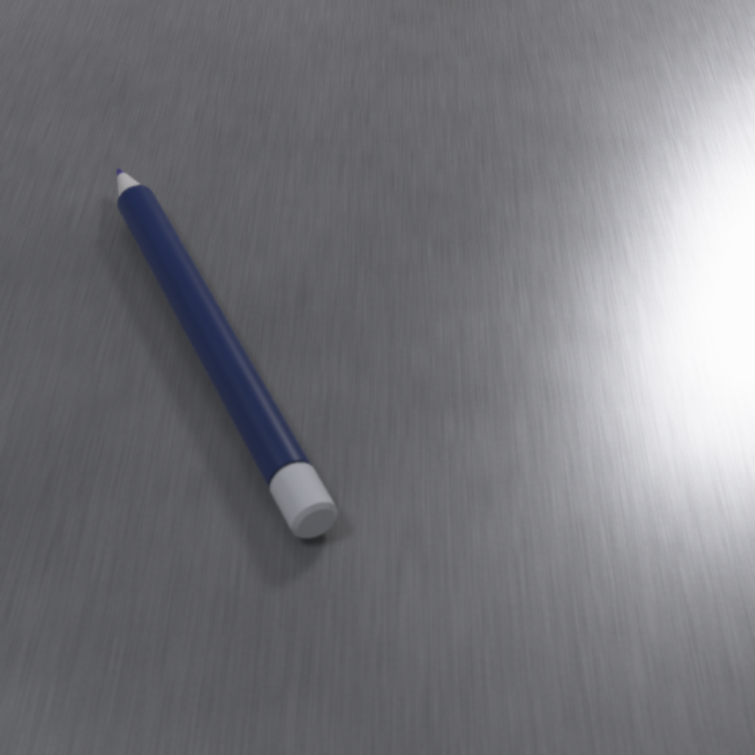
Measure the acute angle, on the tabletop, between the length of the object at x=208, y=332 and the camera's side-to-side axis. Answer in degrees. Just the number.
64

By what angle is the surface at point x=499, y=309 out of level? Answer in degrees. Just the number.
0

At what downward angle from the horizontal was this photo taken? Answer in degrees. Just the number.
45

